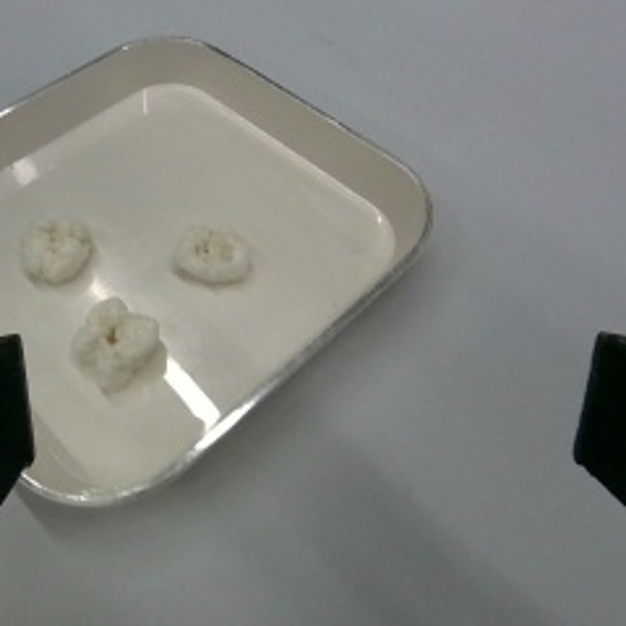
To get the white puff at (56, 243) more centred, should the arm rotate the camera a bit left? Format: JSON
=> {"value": "yes"}
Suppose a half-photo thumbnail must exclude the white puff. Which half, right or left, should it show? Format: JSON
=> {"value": "right"}
